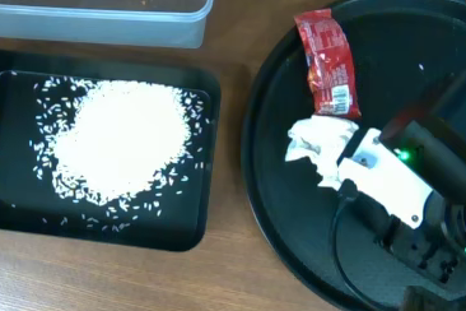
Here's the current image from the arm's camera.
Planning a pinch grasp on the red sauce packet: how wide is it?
The red sauce packet measures 1.8 inches across.
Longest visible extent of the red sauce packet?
The length of the red sauce packet is about 4.7 inches.
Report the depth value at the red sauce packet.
The camera sees the red sauce packet at a depth of 17.0 inches.
